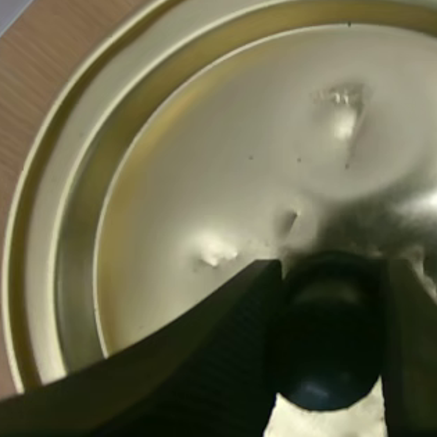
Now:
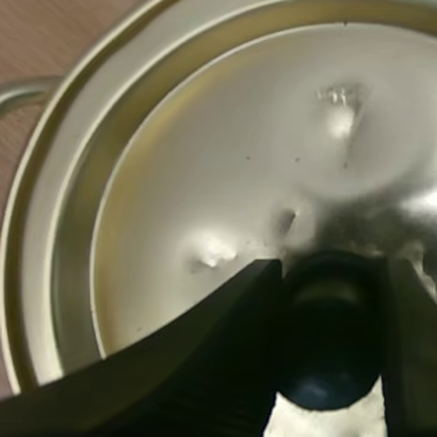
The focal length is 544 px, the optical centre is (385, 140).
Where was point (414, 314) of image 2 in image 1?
on the gripper
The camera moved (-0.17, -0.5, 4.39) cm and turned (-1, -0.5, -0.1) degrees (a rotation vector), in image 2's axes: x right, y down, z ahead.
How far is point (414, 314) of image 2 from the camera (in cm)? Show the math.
In image 1: it moves with the camera, so can't triangulate
Estimated depth ≈ 9.7 cm
